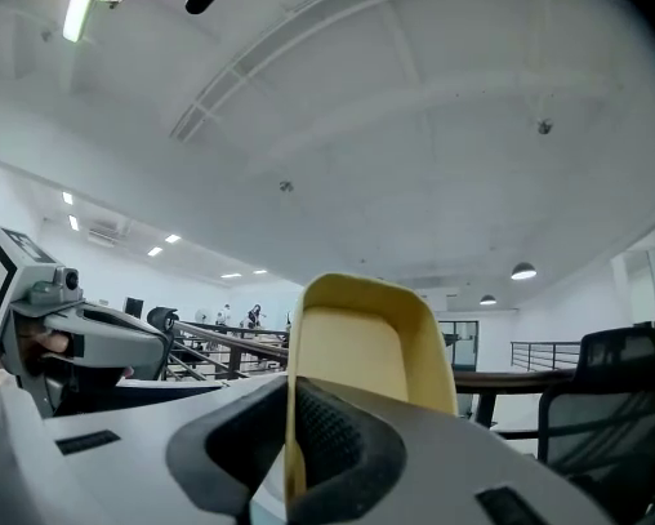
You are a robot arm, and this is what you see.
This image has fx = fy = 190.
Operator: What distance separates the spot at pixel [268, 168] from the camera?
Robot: 2.88 meters
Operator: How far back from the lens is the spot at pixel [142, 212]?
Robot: 1.65 meters
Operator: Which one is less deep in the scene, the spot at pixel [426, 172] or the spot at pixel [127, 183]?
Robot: The spot at pixel [127, 183]
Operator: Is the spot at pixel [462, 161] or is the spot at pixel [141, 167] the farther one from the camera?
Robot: The spot at pixel [462, 161]
